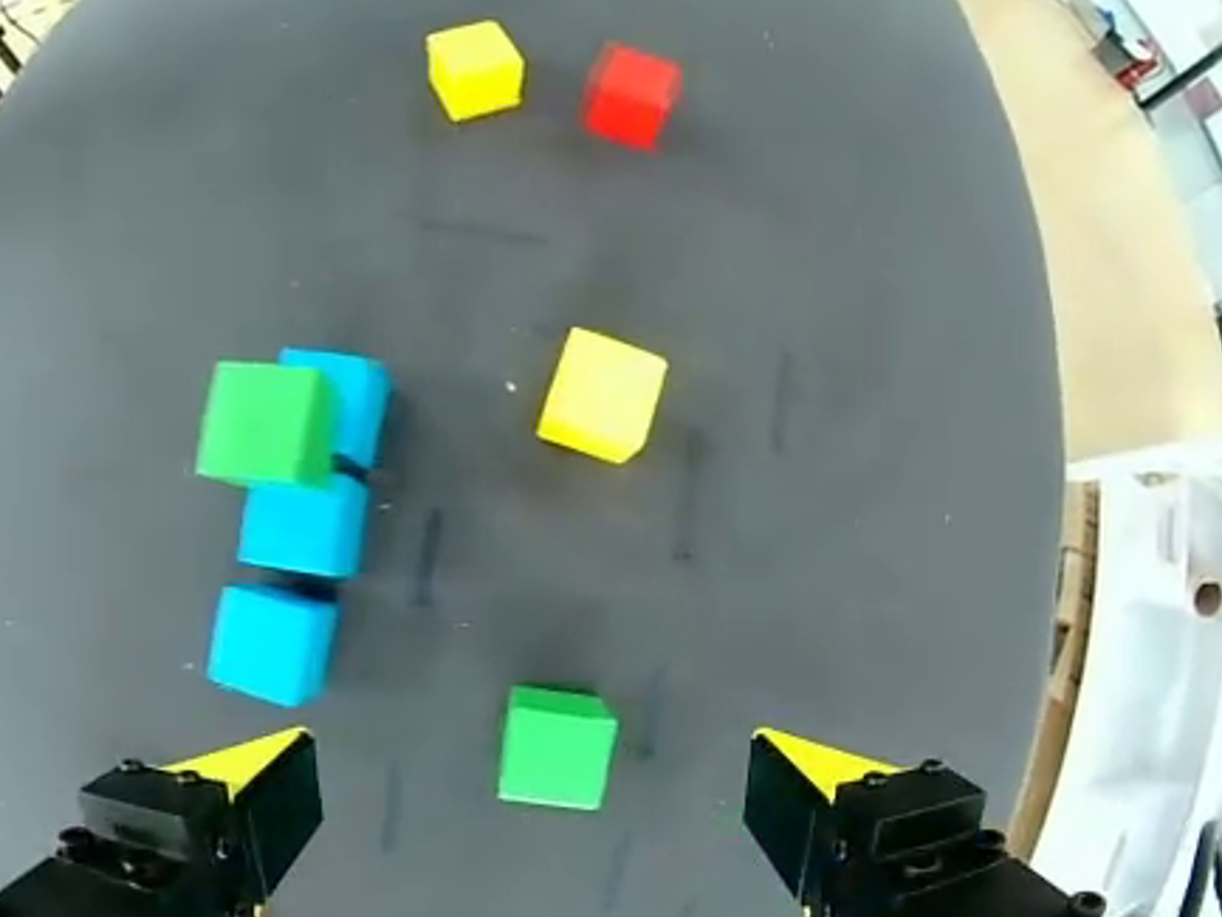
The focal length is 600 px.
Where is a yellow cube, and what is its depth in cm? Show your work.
Position in the image: (608, 382)
Edge pixels: (554, 381), (654, 414)
Span in pixels = sqrt((654 - 554)^2 + (414 - 381)^2) = 105 px
True span ≈ 3.1 cm
Distance from the camera = focal length * true span / span in pixels = 600 * 3.1 / 105 = 17.7 cm
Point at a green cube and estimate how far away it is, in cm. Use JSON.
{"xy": [557, 732], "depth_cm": 16.5}
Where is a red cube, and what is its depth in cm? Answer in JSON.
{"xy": [633, 86], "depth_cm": 18.5}
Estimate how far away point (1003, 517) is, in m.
0.220
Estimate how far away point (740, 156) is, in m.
0.218
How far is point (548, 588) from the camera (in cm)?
19.8
